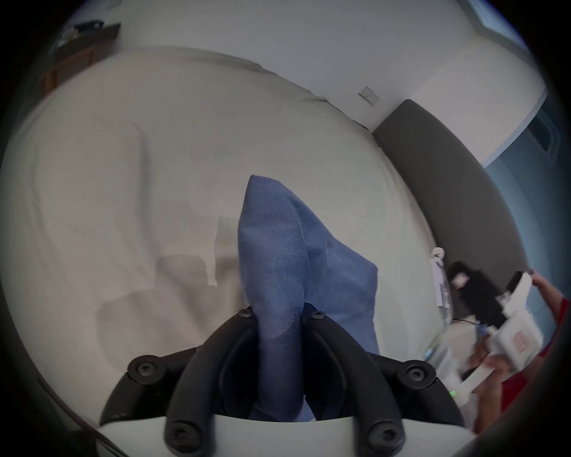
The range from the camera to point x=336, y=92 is 95.0 centimetres.
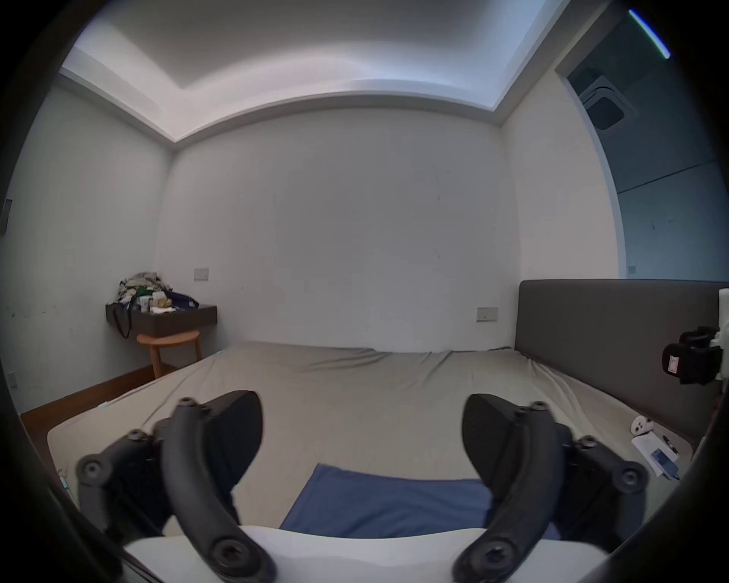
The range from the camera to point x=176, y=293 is 112.8 centimetres.
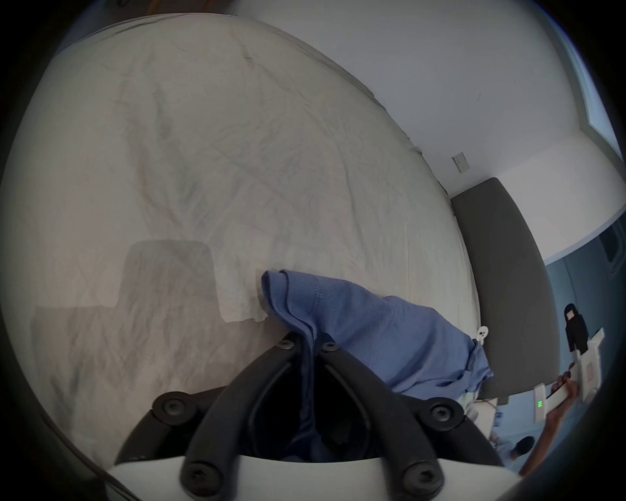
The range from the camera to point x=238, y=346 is 9.4 centimetres.
